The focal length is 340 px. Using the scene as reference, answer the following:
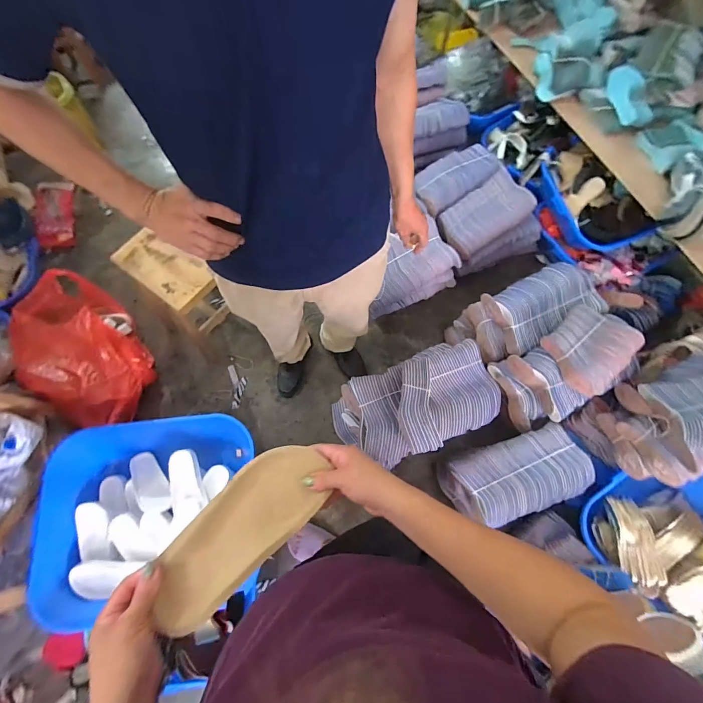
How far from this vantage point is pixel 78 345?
4.122 ft

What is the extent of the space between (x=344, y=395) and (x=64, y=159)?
78.9cm

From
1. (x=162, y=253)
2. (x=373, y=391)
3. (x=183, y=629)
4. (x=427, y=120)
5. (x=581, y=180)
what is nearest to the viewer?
(x=183, y=629)

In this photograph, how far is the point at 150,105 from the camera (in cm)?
43.3

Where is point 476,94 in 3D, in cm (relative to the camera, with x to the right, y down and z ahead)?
(67.4, -139.3, 184.7)

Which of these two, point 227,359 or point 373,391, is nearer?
point 373,391

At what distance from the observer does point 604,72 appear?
4.205ft

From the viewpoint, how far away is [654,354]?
1.339m

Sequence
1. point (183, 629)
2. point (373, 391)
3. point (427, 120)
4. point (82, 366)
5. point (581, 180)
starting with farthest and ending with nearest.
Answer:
point (427, 120) > point (581, 180) > point (82, 366) > point (373, 391) > point (183, 629)

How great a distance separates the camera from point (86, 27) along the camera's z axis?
37.6 centimetres

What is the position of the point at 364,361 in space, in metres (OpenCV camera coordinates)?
(0.058, 0.045, 1.498)

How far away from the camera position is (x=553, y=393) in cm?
110.7

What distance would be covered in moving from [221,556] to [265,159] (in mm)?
560

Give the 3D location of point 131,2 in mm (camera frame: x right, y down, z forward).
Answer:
(-245, -388, 380)

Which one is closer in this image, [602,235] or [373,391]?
[373,391]

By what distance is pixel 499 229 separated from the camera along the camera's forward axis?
1431mm

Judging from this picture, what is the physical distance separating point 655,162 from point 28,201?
8.867 feet

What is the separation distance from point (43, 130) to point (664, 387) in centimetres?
150.5

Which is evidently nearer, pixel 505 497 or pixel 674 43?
pixel 505 497

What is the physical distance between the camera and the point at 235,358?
1.490 metres

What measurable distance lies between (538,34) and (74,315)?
88.23 inches

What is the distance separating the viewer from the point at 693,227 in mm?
1119

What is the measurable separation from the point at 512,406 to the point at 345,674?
1141mm
